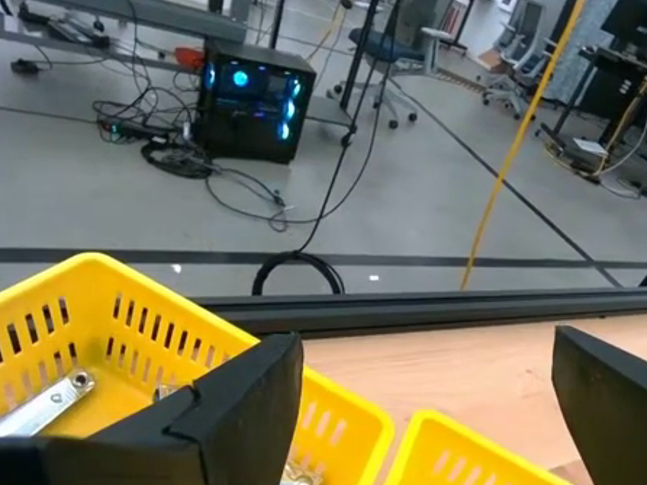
Query: Please estimate how far the silvery packet near (39, 404) lies ahead of the gripper tips along its pointing axis.
Result: Around 0.064 meters
Query: The silvery packet near (39, 404) sits on which side of the fingers, left or right?
Result: Left
